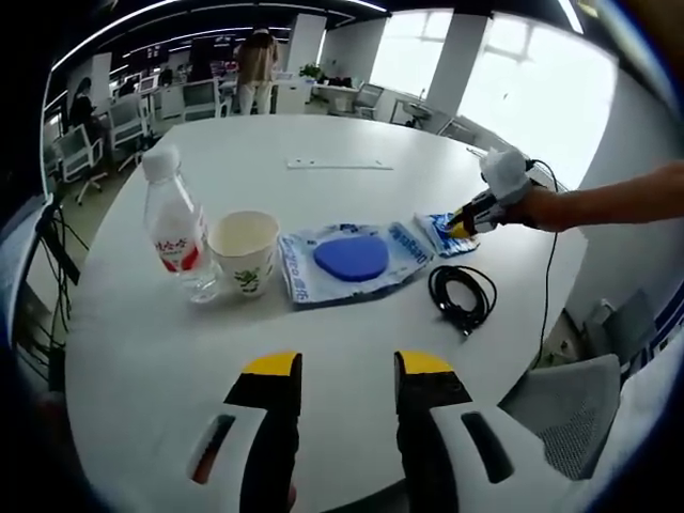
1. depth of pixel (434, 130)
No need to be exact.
138 centimeters
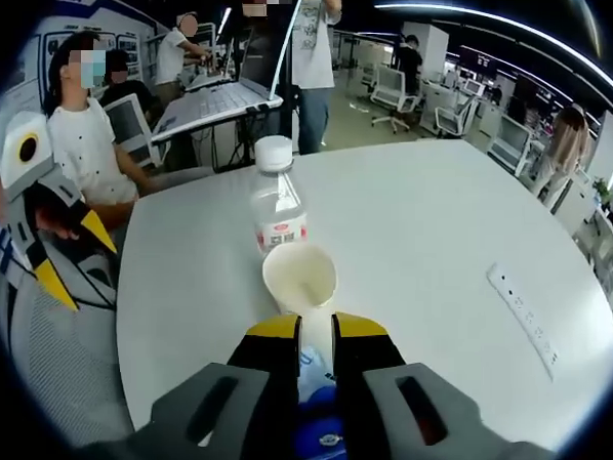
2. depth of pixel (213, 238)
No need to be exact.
32 centimeters
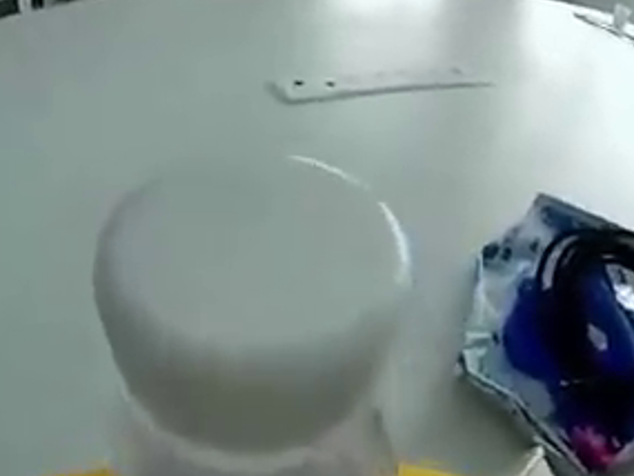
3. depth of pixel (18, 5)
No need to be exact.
177 centimeters
